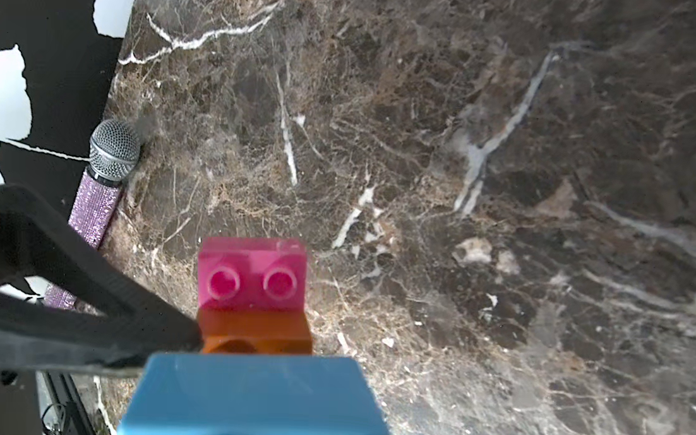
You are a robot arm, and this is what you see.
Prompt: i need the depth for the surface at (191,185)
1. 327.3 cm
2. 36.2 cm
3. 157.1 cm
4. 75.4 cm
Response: 2. 36.2 cm

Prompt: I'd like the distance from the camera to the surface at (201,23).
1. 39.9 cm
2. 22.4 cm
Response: 1. 39.9 cm

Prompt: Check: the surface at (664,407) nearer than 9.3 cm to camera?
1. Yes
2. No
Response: 2. No

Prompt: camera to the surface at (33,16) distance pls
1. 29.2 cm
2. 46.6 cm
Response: 2. 46.6 cm

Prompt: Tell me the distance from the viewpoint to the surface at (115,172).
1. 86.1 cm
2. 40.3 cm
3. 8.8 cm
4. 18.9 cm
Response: 2. 40.3 cm

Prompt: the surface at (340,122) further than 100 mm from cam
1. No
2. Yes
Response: 2. Yes

